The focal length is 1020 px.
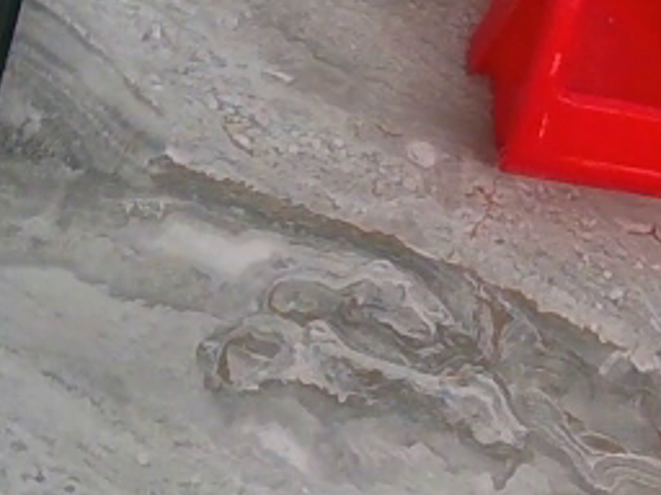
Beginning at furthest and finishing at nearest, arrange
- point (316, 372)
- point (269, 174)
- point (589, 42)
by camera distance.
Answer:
1. point (589, 42)
2. point (269, 174)
3. point (316, 372)

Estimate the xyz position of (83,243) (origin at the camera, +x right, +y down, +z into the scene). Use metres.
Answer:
(-0.071, 0.000, 0.303)

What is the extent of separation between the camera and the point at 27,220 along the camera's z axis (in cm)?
30.1

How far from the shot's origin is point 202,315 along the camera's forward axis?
303 mm

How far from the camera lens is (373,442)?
11.82 inches

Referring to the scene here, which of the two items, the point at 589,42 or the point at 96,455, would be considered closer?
the point at 96,455

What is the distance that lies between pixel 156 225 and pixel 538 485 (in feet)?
0.466

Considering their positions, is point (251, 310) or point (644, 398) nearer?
point (251, 310)

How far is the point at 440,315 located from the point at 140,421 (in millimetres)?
101

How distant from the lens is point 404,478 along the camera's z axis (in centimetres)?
29.8

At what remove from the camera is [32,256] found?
297mm

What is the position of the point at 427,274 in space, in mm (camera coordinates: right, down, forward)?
(32, 9, 331)

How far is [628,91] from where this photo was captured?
38.6 centimetres

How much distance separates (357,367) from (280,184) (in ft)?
0.211

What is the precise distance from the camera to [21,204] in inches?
11.94

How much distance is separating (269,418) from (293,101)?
110 mm

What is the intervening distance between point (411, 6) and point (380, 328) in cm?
12.7

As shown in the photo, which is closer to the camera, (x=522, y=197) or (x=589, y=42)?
(x=522, y=197)

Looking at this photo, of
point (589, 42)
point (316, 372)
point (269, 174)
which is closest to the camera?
point (316, 372)

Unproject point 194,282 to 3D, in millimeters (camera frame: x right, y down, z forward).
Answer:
(-40, 11, 307)

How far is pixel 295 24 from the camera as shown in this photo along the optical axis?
1.175 ft

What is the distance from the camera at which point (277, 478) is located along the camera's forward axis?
0.944ft

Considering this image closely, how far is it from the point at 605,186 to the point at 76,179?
0.168 m
